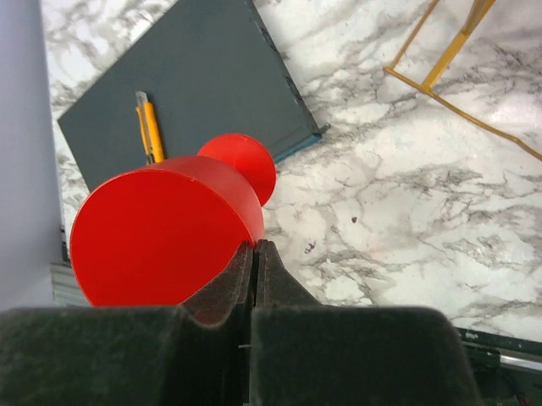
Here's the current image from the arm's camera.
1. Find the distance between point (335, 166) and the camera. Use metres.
Its depth is about 0.486m.
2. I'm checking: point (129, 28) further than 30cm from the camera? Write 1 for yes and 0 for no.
1
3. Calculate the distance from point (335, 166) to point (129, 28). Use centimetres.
45.7cm or so.
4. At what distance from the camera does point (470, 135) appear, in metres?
Estimated at 0.412m.
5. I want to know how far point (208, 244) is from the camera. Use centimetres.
14.0cm or so.
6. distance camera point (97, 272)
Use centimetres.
Its depth is about 14.5cm.
